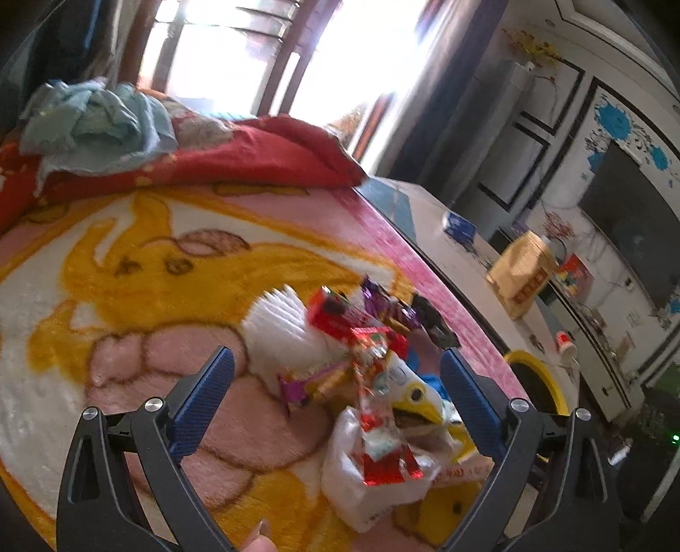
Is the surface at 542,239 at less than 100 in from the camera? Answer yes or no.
Yes.
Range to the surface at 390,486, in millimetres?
Roughly 111 mm.
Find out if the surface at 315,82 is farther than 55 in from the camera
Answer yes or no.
Yes.
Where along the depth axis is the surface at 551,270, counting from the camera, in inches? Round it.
Roughly 24 in.
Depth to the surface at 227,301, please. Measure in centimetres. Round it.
Roughly 22 cm.
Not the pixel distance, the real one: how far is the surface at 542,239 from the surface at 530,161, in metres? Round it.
Roughly 0.75 m.
